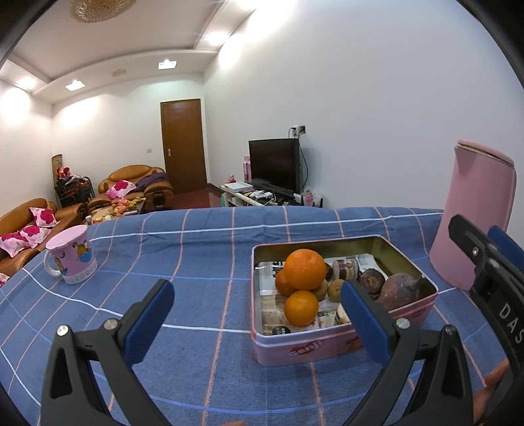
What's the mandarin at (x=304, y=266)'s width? Around 4.6 centimetres, I'd say.
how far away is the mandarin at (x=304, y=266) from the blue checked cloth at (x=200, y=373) Somewhere around 14.7 centimetres.
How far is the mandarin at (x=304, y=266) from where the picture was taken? Approximately 19.9 centimetres.
